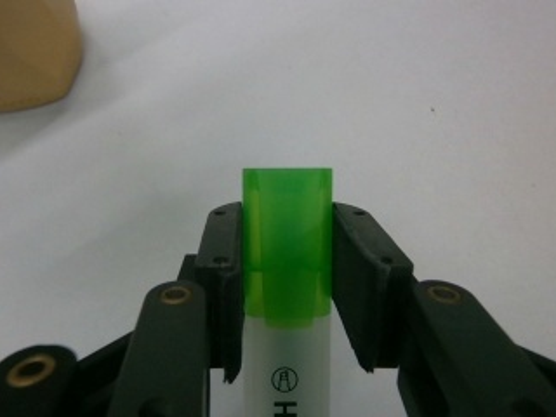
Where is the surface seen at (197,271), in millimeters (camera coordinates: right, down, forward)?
(-16, 12, 73)

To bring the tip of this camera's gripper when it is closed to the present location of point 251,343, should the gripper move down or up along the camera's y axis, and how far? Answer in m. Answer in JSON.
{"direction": "down", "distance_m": 0.027}

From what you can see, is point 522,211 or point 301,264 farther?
point 522,211

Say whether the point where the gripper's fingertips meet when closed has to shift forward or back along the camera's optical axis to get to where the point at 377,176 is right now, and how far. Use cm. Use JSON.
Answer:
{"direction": "forward", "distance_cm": 6.8}

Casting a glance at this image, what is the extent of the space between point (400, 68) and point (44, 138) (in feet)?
0.603

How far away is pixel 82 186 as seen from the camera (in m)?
0.168

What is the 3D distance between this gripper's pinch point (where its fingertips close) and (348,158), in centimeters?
8.2

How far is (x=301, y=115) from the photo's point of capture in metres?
0.188

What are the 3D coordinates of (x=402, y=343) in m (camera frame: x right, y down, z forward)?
(0.024, 0.026, 0.075)

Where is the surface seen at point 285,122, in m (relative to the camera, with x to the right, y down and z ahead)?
(0.003, -0.042, 0.186)

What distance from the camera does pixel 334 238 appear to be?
0.311 ft

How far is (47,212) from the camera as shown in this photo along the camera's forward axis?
0.162 meters

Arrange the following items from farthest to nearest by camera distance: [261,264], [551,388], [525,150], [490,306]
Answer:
[525,150], [490,306], [261,264], [551,388]

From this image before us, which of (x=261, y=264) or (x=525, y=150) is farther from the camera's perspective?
(x=525, y=150)

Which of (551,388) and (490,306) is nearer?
(551,388)

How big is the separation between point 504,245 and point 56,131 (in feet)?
0.709

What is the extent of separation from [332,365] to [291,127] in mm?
109

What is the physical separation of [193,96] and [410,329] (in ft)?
0.511

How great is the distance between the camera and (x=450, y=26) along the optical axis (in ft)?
0.704

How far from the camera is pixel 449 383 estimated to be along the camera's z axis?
5.6cm

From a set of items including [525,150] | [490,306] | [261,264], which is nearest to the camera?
[261,264]

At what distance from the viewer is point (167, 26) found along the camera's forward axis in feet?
0.656

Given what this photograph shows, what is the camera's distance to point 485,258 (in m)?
0.172

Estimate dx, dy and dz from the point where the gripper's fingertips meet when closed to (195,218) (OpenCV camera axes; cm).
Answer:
(-4.0, -0.2, 5.4)

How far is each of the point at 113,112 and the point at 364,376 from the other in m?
0.165

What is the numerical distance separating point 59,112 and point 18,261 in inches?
2.95

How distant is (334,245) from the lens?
0.310 feet
